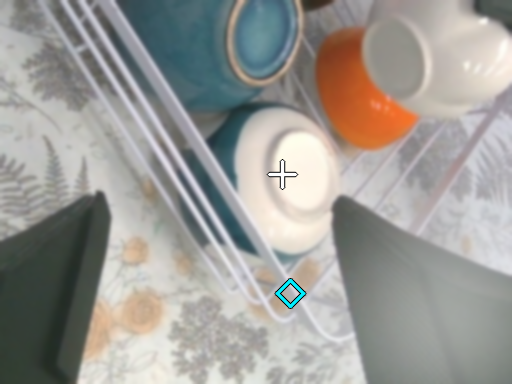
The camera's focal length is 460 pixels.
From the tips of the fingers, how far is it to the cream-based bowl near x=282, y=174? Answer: around 129 mm
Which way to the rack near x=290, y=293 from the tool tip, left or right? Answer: right
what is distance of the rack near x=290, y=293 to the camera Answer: around 227 mm
